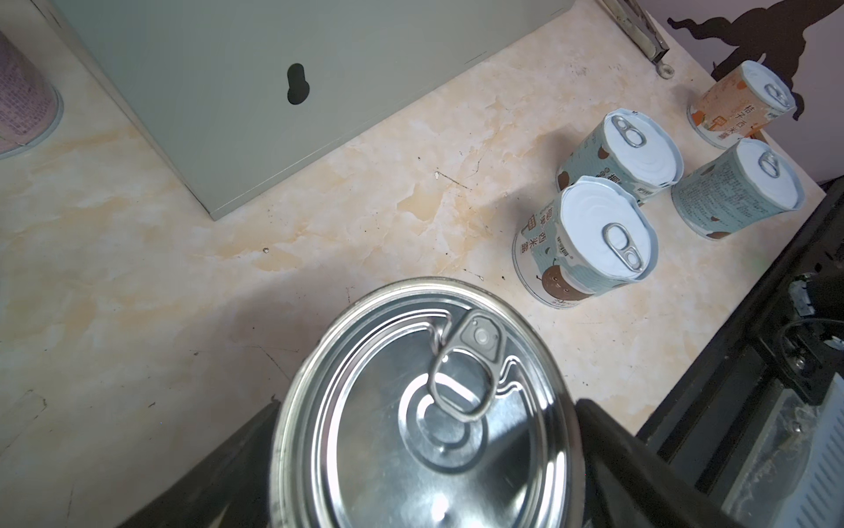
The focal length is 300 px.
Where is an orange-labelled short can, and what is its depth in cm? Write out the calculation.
Pixel: (739, 110)
Opposite edges: (719, 80), (758, 131)
Span in pixels = √((758 − 719)² + (131 − 80)²) = 64 px
Physical span ≈ 7.5 cm
Distance from the camera = focal length × physical span / span in pixels = 300 × 7.5 / 64 = 35.2 cm
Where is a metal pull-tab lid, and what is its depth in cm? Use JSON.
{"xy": [424, 410], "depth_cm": 7.9}
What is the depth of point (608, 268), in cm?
18.4
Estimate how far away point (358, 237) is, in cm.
21.6
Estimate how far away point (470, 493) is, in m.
0.073
